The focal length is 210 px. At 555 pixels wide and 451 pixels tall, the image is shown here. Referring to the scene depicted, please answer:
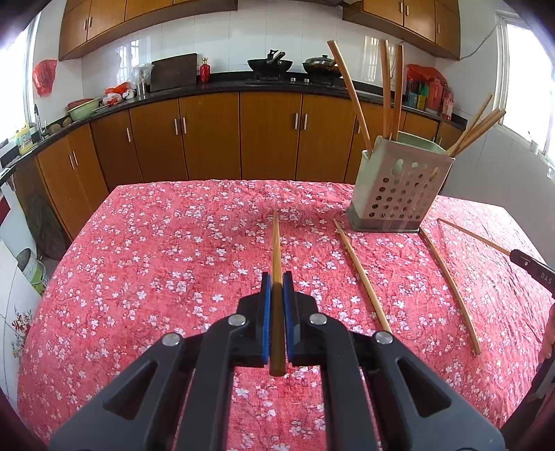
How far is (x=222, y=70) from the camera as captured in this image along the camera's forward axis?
4.547ft

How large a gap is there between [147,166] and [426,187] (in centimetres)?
161.7

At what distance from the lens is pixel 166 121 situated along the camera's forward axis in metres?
1.121

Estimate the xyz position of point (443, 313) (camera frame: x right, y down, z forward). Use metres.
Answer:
(0.211, 0.110, 0.190)

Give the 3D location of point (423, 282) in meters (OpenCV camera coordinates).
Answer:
(0.196, 0.074, 0.229)

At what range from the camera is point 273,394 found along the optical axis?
0.138 meters

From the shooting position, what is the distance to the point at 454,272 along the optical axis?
0.240m

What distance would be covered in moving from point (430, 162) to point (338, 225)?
16.6cm

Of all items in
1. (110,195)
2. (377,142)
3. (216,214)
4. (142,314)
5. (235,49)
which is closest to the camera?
(142,314)

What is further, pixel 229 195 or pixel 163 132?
pixel 163 132

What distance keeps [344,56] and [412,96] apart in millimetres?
741

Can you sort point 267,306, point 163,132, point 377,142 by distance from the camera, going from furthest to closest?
1. point 163,132
2. point 377,142
3. point 267,306

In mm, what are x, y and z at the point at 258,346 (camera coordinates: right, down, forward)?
(-6, 43, 68)

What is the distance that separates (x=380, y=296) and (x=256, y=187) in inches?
10.79

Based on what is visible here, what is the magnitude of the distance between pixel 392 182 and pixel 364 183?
0.040 m

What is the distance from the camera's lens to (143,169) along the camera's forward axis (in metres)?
1.316

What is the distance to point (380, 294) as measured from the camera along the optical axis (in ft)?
0.719

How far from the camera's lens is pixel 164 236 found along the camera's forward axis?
0.274 metres

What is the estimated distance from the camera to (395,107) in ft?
0.554

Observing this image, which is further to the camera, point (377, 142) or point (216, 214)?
point (216, 214)

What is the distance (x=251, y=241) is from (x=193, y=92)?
1227 mm

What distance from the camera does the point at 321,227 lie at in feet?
1.004

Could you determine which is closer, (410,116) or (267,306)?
(267,306)
